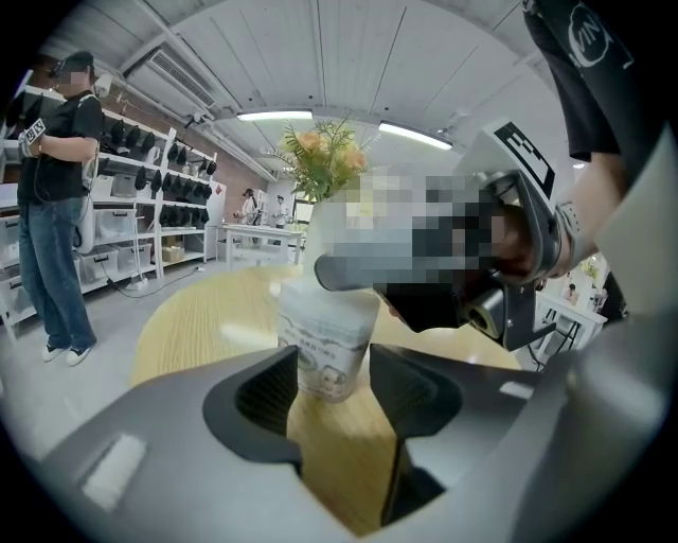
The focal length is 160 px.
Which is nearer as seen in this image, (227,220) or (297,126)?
(297,126)

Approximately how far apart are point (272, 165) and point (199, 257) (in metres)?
3.638

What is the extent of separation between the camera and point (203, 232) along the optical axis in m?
2.376

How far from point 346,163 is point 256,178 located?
5.877 m

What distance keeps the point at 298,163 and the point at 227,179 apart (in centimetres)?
462.9

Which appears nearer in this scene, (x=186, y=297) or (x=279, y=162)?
(x=186, y=297)

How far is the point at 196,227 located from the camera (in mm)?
2256

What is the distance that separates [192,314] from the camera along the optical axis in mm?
170

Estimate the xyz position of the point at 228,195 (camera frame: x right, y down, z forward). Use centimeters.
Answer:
(-281.7, -192.7, 355.0)

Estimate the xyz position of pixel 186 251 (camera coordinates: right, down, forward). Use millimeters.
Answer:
(-2738, -306, 2321)

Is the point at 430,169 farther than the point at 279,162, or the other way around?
the point at 279,162

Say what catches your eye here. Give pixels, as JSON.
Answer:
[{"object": "cotton swab container", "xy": [327, 336]}]

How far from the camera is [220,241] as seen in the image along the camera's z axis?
2.895 m

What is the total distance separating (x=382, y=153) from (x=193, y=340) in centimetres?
443.8

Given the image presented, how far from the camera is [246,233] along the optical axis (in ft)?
4.172

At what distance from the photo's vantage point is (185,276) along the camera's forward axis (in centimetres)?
181.9

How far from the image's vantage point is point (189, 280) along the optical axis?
1.738 meters

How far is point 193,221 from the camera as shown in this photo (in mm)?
2111
